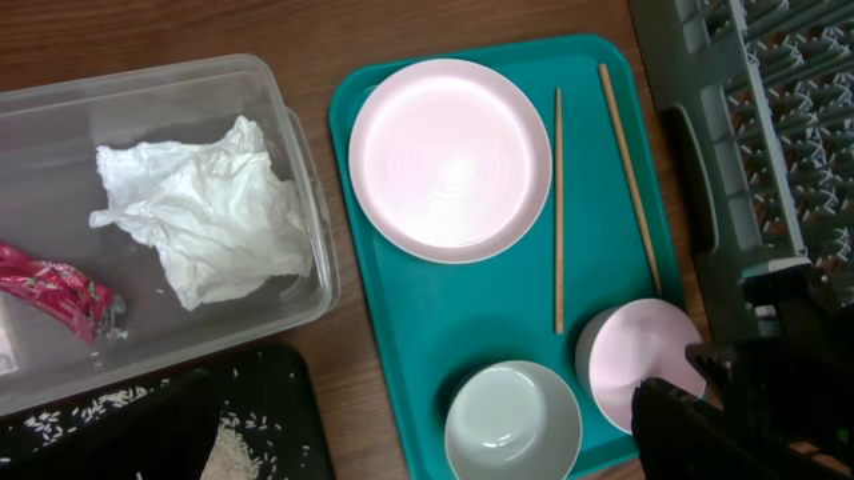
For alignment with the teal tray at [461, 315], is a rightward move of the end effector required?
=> yes
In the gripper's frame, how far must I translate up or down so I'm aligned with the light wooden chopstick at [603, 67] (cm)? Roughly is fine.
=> 4 centimetres up
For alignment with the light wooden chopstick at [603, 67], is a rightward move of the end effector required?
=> yes
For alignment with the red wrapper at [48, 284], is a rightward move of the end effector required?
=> no
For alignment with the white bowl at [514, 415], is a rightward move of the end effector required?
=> yes
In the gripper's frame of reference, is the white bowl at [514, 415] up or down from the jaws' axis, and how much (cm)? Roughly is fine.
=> 25 centimetres down
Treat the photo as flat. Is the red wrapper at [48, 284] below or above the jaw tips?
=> above
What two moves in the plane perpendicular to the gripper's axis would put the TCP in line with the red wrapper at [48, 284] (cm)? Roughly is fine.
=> 28 centimetres left, 10 centimetres down
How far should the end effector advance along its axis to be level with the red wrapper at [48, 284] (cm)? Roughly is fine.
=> around 20 centimetres
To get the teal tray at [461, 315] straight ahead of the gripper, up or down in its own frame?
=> down
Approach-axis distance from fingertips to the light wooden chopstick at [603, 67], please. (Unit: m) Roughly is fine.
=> around 0.40 metres
